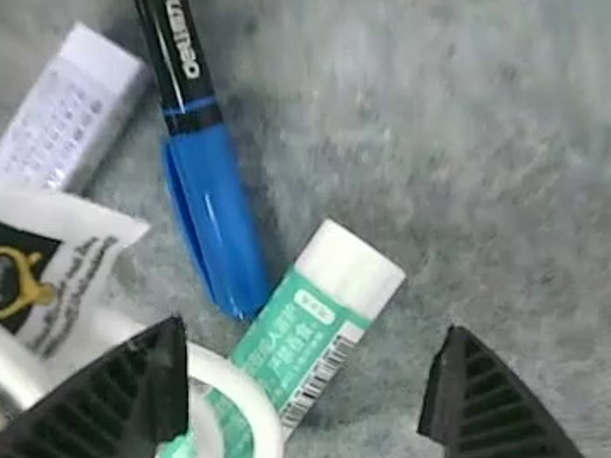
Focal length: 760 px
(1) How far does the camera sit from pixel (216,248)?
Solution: From the viewpoint of this photo, pixel (216,248) is 16.3 centimeters away.
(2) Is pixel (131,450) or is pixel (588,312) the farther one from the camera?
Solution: Comparing how far pixel (131,450) and pixel (588,312) are from the camera, the farther is pixel (588,312).
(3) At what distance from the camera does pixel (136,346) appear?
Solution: From the lens, pixel (136,346) is about 12.3 centimeters away.
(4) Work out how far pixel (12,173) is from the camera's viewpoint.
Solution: The estimated depth of pixel (12,173) from the camera is 15.8 centimeters.
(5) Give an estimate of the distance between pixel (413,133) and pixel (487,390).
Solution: The straight-line distance between pixel (413,133) and pixel (487,390) is 6.8 centimeters.
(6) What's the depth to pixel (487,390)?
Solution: The estimated depth of pixel (487,390) from the camera is 11.6 centimeters.
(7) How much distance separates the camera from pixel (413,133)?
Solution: Pixel (413,133) appears at a camera distance of 16.6 centimeters.
